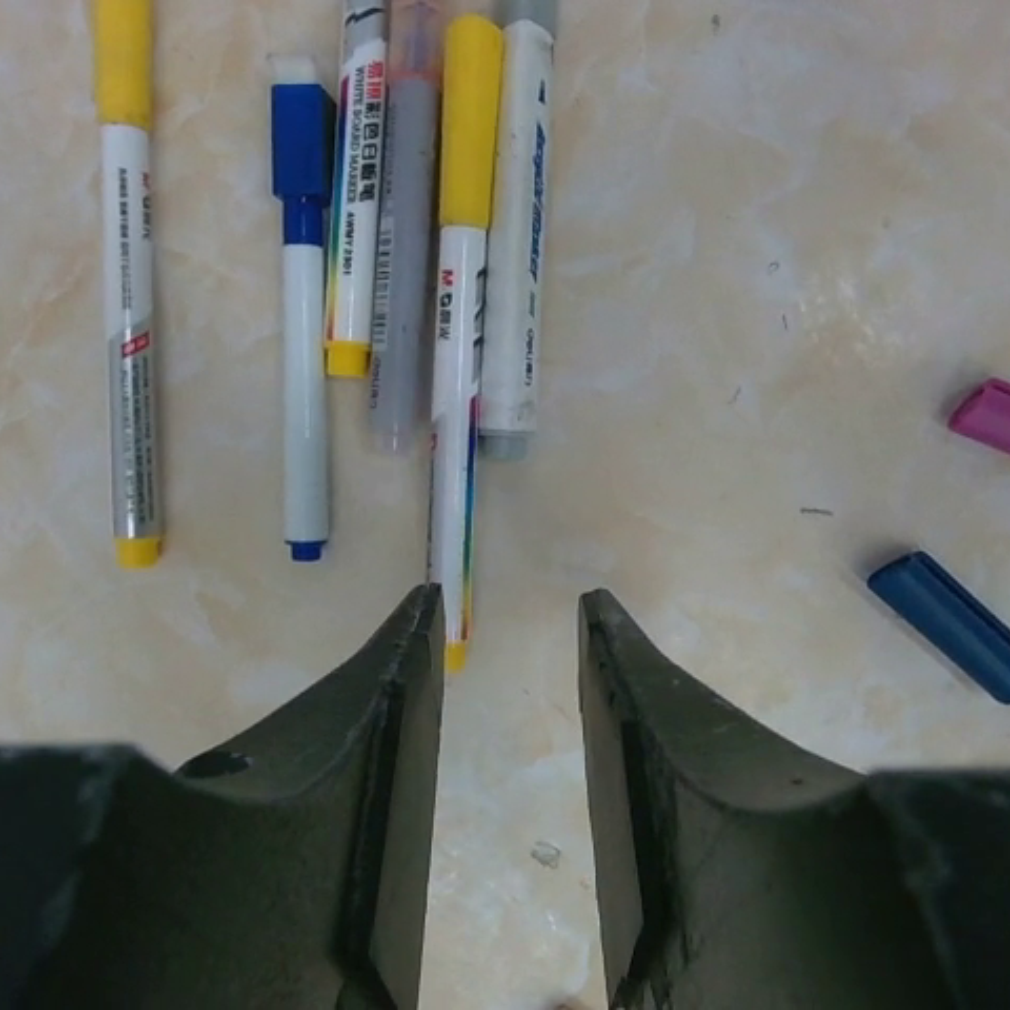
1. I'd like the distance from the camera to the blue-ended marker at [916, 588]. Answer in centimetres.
~17.9 centimetres
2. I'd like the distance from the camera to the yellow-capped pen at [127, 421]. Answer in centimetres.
~18.7 centimetres
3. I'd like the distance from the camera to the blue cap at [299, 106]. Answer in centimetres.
~17.4 centimetres
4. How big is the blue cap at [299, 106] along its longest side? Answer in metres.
~0.033 metres
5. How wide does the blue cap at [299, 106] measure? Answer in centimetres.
~1.3 centimetres
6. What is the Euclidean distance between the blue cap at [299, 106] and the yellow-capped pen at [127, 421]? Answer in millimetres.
~80 millimetres
